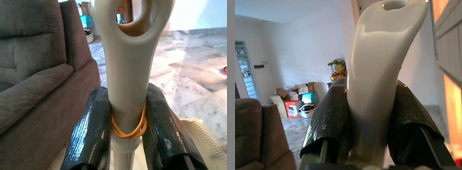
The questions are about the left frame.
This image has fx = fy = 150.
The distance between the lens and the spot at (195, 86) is 1301 mm.
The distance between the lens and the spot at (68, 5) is 836 mm.
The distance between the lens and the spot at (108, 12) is 73 mm.
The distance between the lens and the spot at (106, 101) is 74 mm.
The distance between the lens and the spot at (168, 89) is 1328 mm.
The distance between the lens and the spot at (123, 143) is 90 mm.
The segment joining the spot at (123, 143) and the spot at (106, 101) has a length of 34 mm.
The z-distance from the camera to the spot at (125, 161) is 113 mm.
